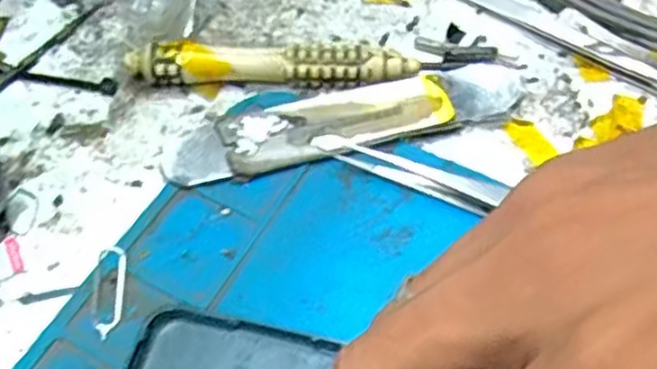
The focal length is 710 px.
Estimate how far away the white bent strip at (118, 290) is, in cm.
19.5
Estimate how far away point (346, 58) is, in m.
0.229
